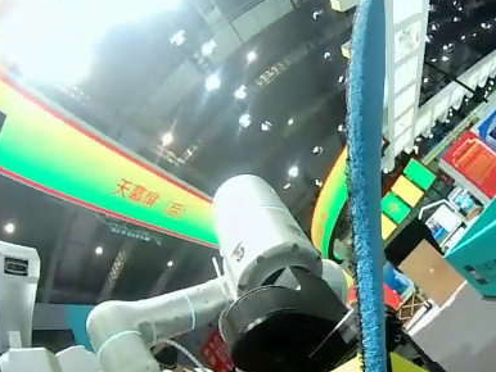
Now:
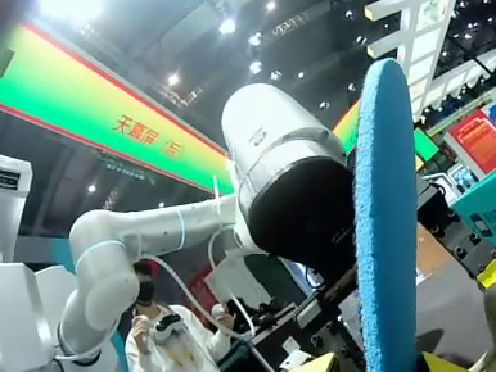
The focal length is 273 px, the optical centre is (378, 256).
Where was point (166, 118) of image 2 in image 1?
[164, 179]
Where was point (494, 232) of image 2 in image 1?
[488, 281]
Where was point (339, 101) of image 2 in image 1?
[332, 144]
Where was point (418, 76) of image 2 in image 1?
[404, 107]
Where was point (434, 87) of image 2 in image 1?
[422, 115]
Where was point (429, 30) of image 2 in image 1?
[407, 59]
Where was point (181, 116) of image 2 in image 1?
[179, 175]
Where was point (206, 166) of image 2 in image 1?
[208, 224]
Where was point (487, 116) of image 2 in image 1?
[477, 135]
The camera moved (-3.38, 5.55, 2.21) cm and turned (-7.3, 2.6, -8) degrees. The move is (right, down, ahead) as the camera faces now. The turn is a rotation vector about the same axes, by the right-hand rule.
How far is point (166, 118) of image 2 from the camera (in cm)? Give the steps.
Match in image 1: (164, 179)
Lens distortion: too large to triangulate
Depth by eye ≈ 383.6 cm
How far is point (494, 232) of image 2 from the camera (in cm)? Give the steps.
Match in image 1: (488, 281)
Lens distortion: too large to triangulate
Depth by eye ≈ 48.8 cm
